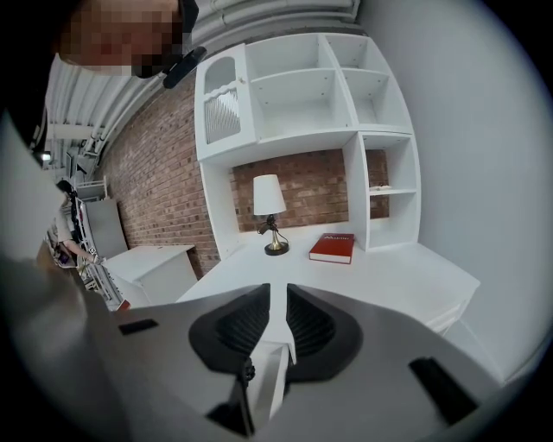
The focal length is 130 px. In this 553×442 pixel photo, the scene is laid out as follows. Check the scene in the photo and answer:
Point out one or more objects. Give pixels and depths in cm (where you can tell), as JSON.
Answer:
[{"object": "red book", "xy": [333, 247], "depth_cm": 53.7}, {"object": "lamp", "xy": [270, 216]}]

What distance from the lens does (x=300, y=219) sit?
83.2cm

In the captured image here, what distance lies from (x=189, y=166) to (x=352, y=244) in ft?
4.048

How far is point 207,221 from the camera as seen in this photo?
3.137 ft

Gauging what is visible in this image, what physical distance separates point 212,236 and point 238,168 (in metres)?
0.574

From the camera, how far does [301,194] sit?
798 millimetres

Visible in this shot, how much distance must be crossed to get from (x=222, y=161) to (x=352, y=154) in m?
0.637

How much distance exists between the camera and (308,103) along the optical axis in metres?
0.603

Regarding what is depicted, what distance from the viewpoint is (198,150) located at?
50.8 centimetres

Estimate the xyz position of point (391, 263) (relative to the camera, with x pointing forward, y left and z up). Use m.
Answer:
(0.377, -0.422, -0.168)

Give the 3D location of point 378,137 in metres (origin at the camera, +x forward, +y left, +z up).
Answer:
(0.415, -0.427, 0.345)

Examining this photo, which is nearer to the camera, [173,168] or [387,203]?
[387,203]

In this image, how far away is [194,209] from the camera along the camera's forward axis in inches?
37.60

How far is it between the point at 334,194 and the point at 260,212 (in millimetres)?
485

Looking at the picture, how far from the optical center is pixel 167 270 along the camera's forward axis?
0.741 m

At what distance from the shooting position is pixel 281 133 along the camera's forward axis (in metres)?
0.674

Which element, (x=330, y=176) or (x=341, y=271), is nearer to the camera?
(x=341, y=271)

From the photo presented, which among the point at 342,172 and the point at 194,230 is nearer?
the point at 342,172
